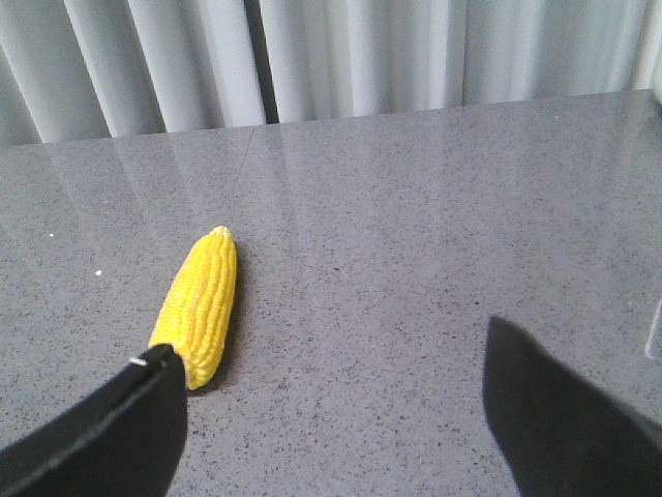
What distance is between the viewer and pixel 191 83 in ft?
2.48

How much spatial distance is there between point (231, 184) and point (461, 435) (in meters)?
0.41

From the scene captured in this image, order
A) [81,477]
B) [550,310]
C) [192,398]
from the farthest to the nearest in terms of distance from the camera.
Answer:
[550,310] → [192,398] → [81,477]

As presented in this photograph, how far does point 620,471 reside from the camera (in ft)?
0.22

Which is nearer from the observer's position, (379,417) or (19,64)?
(379,417)

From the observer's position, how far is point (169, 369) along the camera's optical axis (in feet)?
0.34

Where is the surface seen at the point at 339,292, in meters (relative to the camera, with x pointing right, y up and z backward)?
(0.010, -0.048, -0.438)

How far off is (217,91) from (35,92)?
0.26 meters

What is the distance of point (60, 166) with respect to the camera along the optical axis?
0.71m

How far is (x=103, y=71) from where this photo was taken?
2.389 ft

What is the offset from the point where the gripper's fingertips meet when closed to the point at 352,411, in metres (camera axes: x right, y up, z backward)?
(0.013, -0.084, -0.223)

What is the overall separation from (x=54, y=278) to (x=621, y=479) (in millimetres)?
521

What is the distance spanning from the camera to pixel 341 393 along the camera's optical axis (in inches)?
13.85

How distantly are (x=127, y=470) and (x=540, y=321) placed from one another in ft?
1.18

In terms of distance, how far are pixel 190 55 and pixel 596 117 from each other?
1.845 feet

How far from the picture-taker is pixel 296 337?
0.40 metres

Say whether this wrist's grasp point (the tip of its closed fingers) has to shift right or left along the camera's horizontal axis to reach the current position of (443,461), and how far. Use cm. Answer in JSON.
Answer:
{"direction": "right", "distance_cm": 6.6}

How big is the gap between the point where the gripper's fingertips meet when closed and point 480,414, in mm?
246

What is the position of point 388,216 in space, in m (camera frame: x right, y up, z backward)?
(0.063, 0.020, -0.528)

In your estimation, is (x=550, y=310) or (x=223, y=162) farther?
(x=223, y=162)

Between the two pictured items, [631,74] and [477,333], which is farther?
[631,74]

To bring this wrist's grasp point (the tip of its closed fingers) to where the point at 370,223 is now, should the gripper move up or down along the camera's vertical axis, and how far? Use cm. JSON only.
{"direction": "up", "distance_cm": 4.6}

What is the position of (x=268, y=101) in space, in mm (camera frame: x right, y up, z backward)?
(-89, 202, -765)

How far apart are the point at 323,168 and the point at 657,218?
0.35 metres

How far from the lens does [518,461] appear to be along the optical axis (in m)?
0.10

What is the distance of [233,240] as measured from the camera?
479 millimetres

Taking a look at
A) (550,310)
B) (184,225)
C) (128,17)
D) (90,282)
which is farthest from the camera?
(128,17)
